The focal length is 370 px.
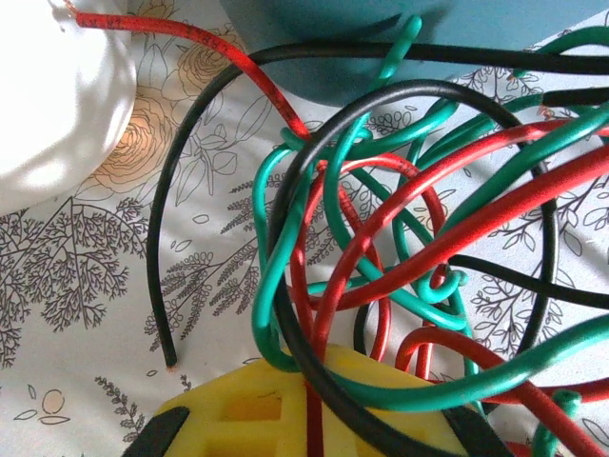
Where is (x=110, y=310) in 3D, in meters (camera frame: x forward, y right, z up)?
(0.118, -0.063, -0.026)

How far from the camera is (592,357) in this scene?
92 mm

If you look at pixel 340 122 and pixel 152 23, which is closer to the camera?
pixel 340 122

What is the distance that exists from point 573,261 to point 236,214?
0.319ft

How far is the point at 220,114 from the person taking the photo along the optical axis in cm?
13.0

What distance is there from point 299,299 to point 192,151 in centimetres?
7.6

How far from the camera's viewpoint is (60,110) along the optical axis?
101mm

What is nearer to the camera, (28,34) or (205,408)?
(205,408)

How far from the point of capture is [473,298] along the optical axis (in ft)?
0.329

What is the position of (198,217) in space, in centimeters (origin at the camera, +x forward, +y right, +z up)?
(12.1, -3.6, 0.4)

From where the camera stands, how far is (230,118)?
12.9cm

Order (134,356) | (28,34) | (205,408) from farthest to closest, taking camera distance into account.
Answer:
(134,356) > (28,34) > (205,408)

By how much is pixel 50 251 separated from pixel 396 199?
0.122 m

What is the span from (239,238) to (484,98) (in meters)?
0.077

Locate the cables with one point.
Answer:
(400, 238)

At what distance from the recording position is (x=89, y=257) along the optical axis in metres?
0.124

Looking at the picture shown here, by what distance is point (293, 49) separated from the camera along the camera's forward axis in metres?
0.084

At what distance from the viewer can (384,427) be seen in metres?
0.052
